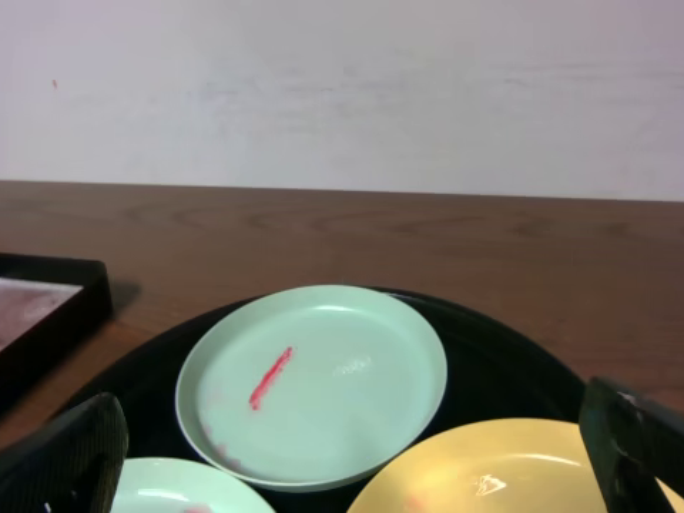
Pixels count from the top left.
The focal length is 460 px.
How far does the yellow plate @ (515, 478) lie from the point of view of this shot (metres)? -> 0.249
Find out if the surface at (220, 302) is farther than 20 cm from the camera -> yes
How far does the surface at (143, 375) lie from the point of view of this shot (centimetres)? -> 35.1
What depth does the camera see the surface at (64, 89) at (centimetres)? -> 69.1
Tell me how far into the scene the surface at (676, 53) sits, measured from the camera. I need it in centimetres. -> 48.9
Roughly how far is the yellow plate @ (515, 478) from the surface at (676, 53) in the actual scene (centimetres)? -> 49.0
